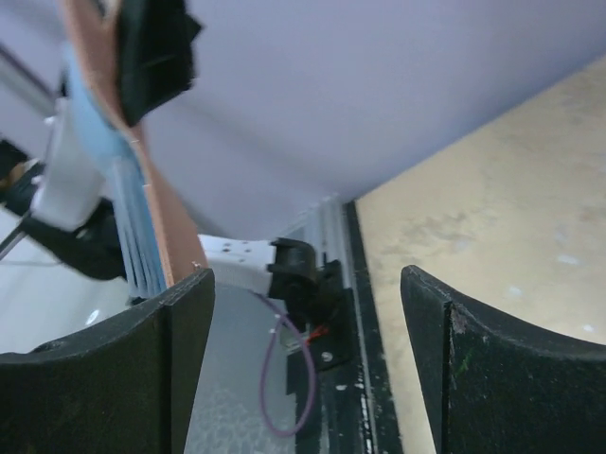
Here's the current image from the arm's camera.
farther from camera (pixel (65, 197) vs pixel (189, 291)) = Pixel (65, 197).
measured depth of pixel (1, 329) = 232.0 centimeters.
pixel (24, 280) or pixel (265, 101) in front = Pixel (265, 101).
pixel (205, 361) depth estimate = 73.5 centimeters.
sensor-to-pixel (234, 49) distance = 61.9 centimeters.
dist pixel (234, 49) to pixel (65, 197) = 36.4 centimeters.
